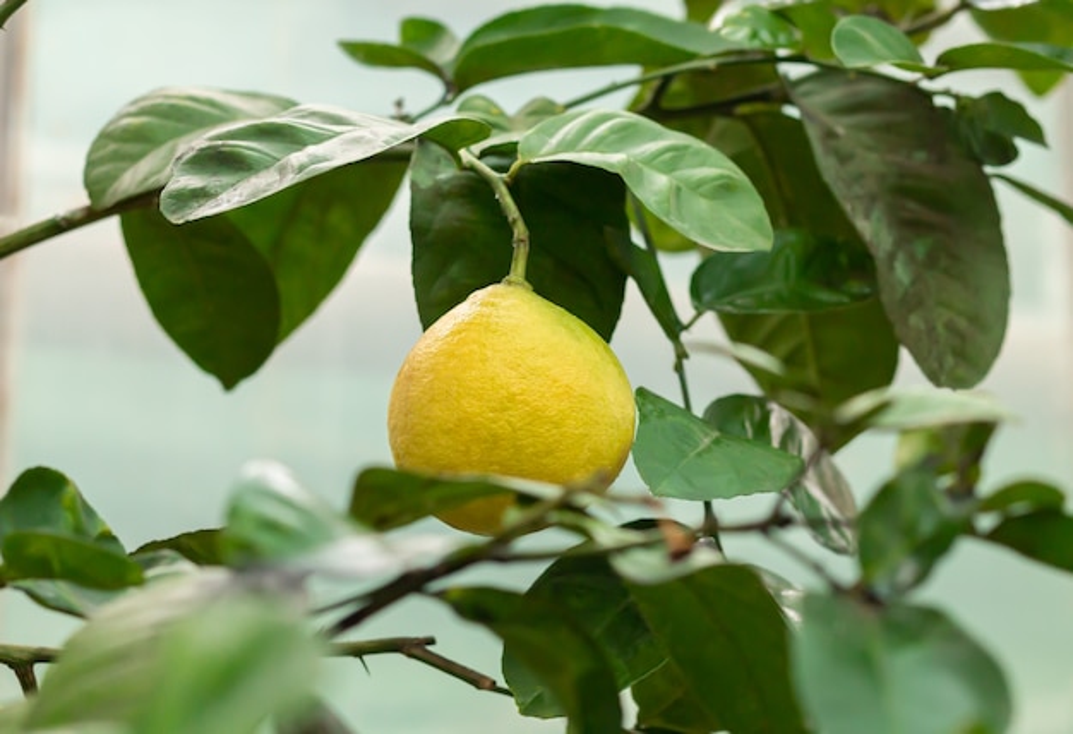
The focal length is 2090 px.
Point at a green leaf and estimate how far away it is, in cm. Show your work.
Position in the image: (288, 156)
Endpoints: (165, 187), (480, 122)
Size in pixels = sqrt((480 - 165)^2 + (187 - 122)^2) = 322 px
True size ≈ 10.4 cm
Depth = focal length * true size / size in pixels = 2090 * 10.4 / 322 = 67.5 cm
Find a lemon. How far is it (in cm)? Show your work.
Position in the image: (509, 398)
Endpoints: (389, 403), (631, 395)
Size in pixels = sqrt((631 - 389)^2 + (403 - 395)^2) = 242 px
True size ≈ 7.8 cm
Depth = focal length * true size / size in pixels = 2090 * 7.8 / 242 = 67.4 cm
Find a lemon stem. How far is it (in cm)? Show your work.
Position in the image: (508, 211)
Endpoints: (468, 151), (528, 283)
Size in pixels = sqrt((528 - 468)^2 + (283 - 151)^2) = 145 px
True size ≈ 5.1 cm
Depth = focal length * true size / size in pixels = 2090 * 5.1 / 145 = 73.5 cm
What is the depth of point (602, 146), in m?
0.722
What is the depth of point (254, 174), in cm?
66.7
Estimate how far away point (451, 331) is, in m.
0.684
